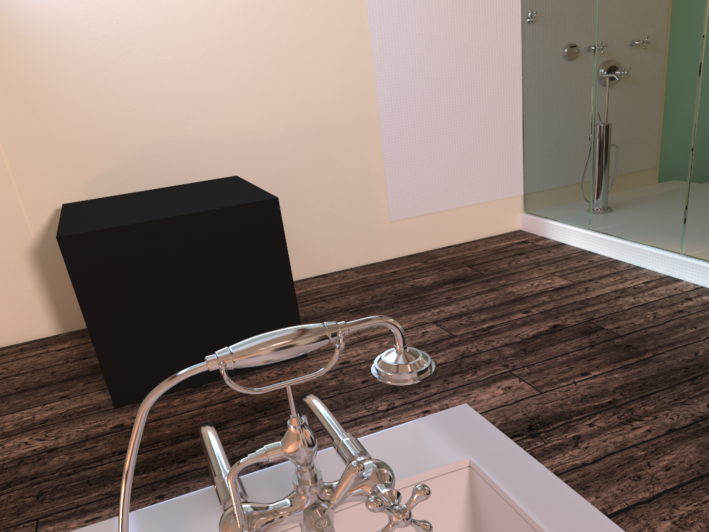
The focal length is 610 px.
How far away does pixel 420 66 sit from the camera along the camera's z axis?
3.83 m

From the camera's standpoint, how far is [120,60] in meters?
3.19

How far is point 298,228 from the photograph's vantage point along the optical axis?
3842 mm

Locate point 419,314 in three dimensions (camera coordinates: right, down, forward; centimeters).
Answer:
(34, 12, 323)

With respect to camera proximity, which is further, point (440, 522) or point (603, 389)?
point (603, 389)

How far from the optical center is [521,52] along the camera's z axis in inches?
160

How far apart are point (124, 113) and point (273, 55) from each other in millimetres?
880

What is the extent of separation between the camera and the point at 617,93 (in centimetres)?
341

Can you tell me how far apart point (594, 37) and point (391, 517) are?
3.53 metres

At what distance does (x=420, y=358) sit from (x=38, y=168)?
312 centimetres

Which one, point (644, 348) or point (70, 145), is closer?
point (644, 348)

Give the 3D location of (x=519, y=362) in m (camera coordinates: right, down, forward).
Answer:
(0.71, 0.31, 2.63)

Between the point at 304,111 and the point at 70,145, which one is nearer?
the point at 70,145

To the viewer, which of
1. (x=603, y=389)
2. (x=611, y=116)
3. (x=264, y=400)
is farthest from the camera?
(x=611, y=116)

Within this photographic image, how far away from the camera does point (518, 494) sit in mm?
897

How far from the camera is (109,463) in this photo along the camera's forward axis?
225 cm

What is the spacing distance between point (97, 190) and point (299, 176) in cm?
115

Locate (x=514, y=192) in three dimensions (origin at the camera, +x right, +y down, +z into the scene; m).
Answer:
(1.14, -0.70, 4.38)

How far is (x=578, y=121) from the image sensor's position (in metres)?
3.74

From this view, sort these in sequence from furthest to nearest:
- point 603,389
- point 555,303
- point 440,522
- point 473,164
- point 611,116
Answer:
point 473,164 → point 611,116 → point 555,303 → point 603,389 → point 440,522

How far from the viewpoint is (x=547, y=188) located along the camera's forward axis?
415 centimetres

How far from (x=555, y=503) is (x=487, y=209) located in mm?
3638

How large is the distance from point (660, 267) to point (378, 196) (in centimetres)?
172
